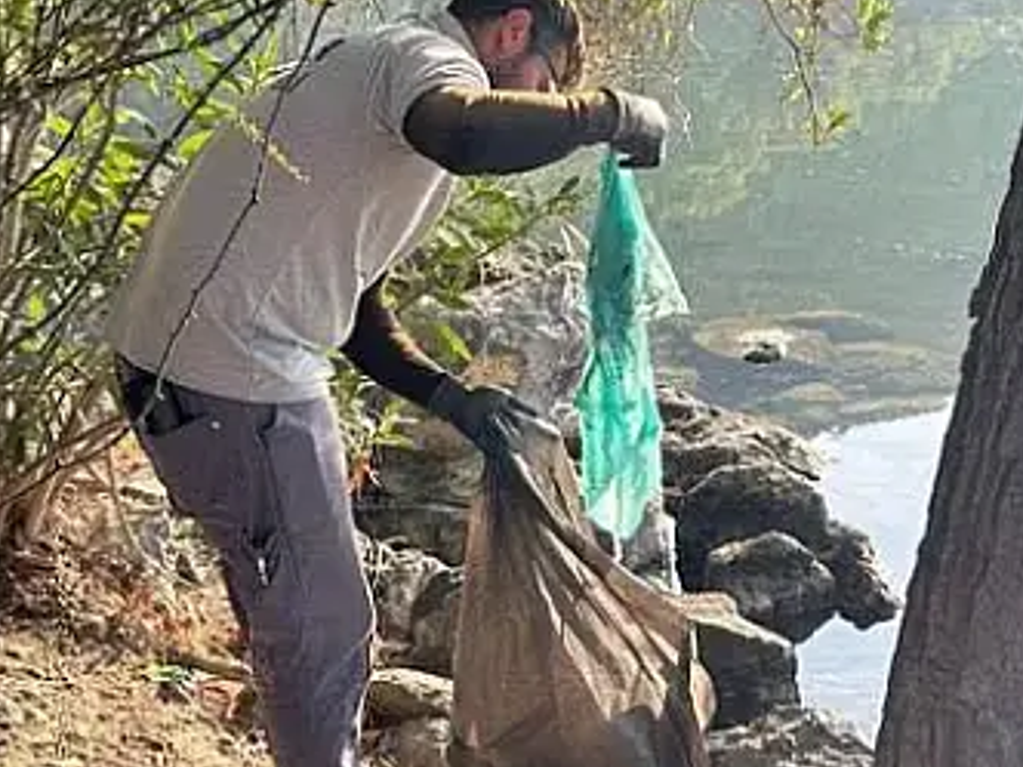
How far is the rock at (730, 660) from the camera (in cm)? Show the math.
Endpoints: (706, 592), (744, 724)
Real span ≈ 28.1 cm
Span in the image = √((744 - 706)² + (724 - 592)²) = 137 px
Focal length ≈ 2180 px
Distance from the camera = focal length × real span / span in the image = 2180 × 28.1 / 137 = 447.1 cm
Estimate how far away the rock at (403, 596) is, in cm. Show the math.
Endpoints: (405, 547), (405, 642)
Real span ≈ 20.8 cm
Span in the image = 642 - 547 = 95 px
Distance from the camera = focal length × real span / span in the image = 2180 × 20.8 / 95 = 477.3 cm
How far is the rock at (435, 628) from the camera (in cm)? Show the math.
Endpoints: (445, 567), (431, 672)
Real span ≈ 22.1 cm
Span in the image = √((445 - 431)² + (672 - 567)²) = 106 px
Distance from the camera = focal length × real span / span in the image = 2180 × 22.1 / 106 = 454.5 cm
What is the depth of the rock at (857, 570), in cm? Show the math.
Endpoints: (832, 524), (883, 624)
Real span ≈ 33.7 cm
Span in the image = √((883 - 832)² + (624 - 524)²) = 112 px
Distance from the camera = focal length × real span / span in the image = 2180 × 33.7 / 112 = 655.9 cm
